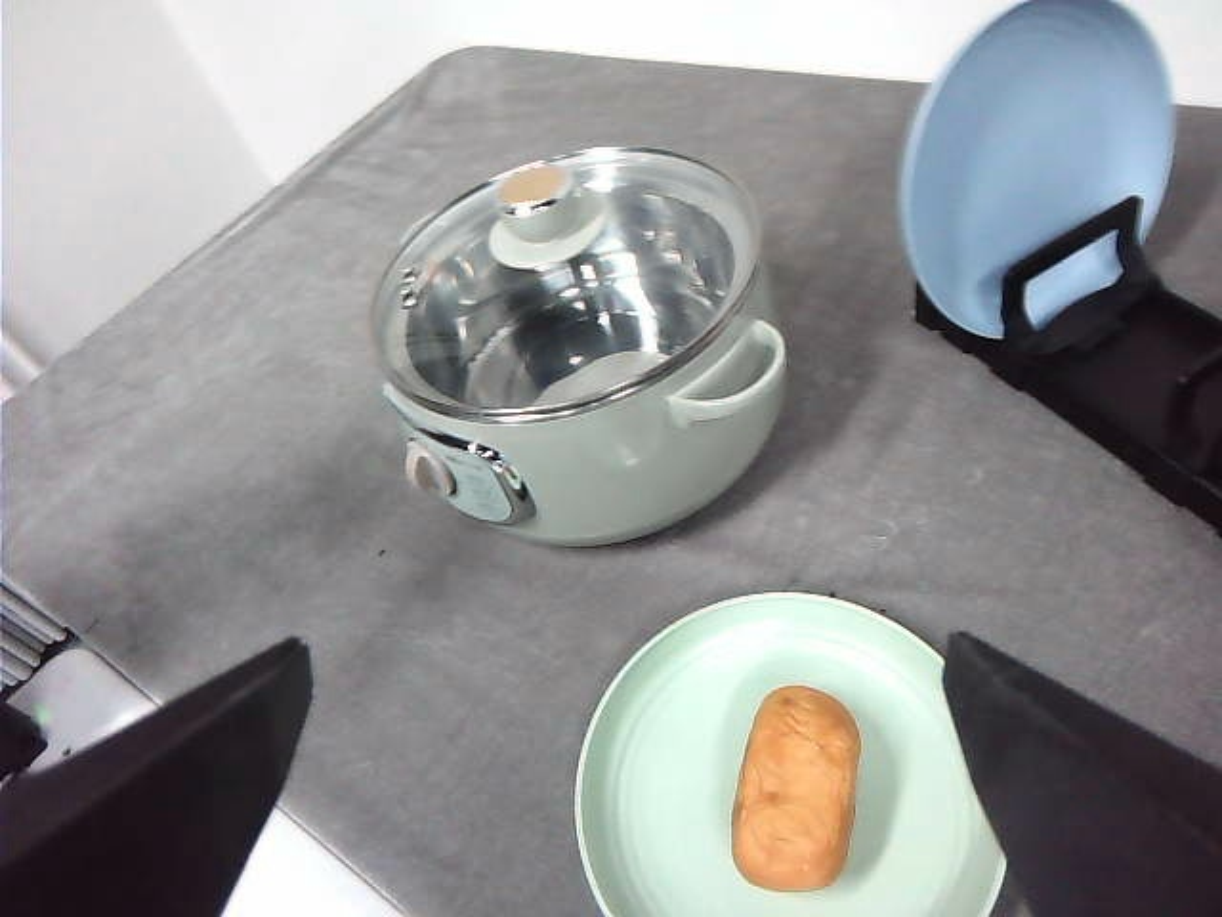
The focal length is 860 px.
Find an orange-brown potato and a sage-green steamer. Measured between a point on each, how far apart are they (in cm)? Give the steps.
Orange-brown potato: at (797, 788), depth ≈ 37.7 cm
Sage-green steamer: at (575, 344), depth ≈ 61.1 cm
Difference in the image plane ≈ 24.9 cm
Depth difference = 61.1 - 37.7 = 23.4 cm
Straight-line distance = √(difference in the image plane² + depth difference²) = √(24.9² + 23.4²) = 34.2 cm
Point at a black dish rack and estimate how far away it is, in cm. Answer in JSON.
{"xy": [1127, 365], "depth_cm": 53.6}
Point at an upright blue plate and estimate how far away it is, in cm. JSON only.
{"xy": [1032, 155], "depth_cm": 53.8}
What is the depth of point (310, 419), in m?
0.696
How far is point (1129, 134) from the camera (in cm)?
54.4
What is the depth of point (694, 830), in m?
0.421
